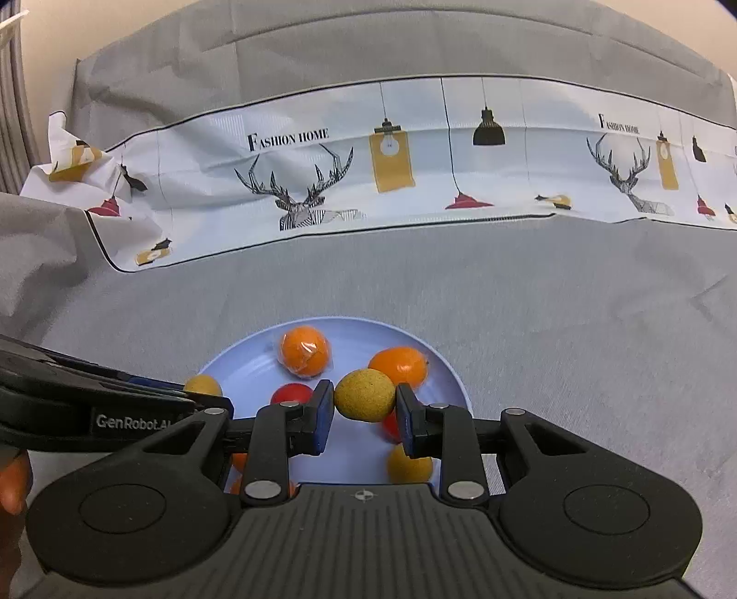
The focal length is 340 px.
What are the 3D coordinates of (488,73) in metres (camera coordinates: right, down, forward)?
(0.198, -0.381, 0.438)

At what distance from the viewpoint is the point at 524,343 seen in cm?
26.4

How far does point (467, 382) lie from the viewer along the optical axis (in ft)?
0.792

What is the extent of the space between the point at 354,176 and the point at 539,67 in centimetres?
38.8

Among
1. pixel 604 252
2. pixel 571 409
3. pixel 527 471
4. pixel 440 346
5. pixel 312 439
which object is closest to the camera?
pixel 527 471

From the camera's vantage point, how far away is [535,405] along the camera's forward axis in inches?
8.55

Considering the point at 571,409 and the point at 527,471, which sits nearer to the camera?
the point at 527,471

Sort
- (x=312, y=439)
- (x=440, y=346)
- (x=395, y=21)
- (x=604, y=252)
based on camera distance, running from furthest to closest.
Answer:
(x=395, y=21), (x=604, y=252), (x=440, y=346), (x=312, y=439)

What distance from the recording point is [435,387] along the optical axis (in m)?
0.225

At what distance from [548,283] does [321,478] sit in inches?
11.14

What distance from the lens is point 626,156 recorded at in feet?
1.583

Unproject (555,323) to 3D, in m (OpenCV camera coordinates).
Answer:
(0.170, 0.014, 0.277)

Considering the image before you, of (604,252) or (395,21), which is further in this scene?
(395,21)

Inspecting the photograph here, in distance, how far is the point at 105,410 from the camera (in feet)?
0.241

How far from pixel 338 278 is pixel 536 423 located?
0.296 metres

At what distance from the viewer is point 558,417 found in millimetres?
206

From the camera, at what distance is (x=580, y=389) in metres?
0.220

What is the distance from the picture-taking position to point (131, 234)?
0.430 metres

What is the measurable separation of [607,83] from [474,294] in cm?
56.4

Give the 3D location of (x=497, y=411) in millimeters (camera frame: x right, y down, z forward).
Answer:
(90, 71, 217)

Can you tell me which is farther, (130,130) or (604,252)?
(130,130)

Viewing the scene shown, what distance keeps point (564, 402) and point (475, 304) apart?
0.126m

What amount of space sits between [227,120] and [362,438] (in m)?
0.496
